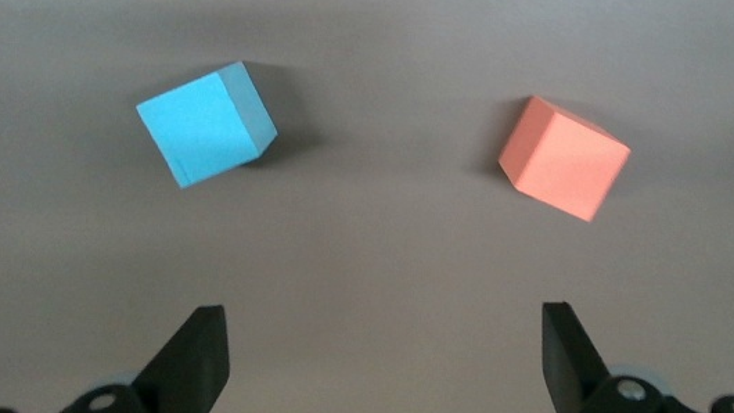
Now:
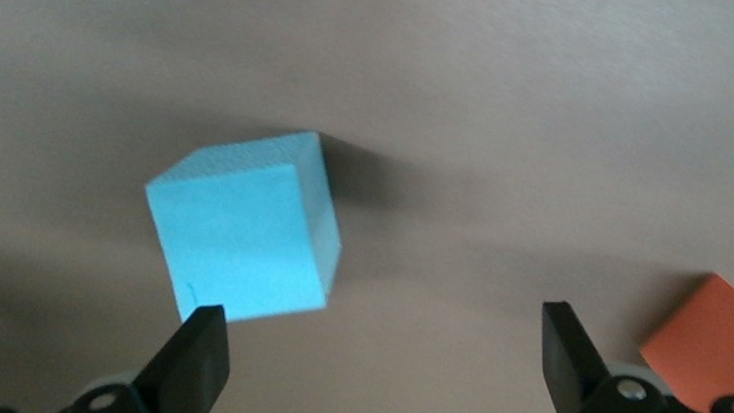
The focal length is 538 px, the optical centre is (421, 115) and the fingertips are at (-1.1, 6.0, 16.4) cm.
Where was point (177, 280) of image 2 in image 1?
[169, 159]
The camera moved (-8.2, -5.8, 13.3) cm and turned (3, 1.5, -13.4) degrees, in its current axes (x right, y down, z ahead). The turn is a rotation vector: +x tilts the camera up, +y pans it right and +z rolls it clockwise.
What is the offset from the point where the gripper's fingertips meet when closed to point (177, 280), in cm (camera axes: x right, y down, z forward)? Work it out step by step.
Match in image 1: (169, 159)
Lens distortion: small
With the camera's turn undone = (169, 159) rotated by (-3, -1.5, 13.4) degrees = (144, 126)
Disparity in y = 126 − 280 = -154 px
Pixels from centre = 126 − 115 = 11 px
Depth = (focal length × move down − pixels from centre × move ahead) / disparity = (538 × (-5.8) − 11 × 13.3) / (-154) = (-3120.4 − 146.3) / (-154) = -3266.7 / (-154) = 21.2 cm
Right of the camera = (x − centre x) × depth / focal length = (177 − 421) × 21.2 / 538 = -9.6 cm
Down from the camera = (y − centre y) × depth / focal length = (280 − 115) × 21.2 / 538 = 6.5 cm
Offset = (right, down, depth) − fingertips = (-9.6, 6.5, 21.2) − (-1.1, 6.0, 16.4) = (-8.5, 0.5, 4.8) cm
If I closed now, would that point be between the fingertips? no
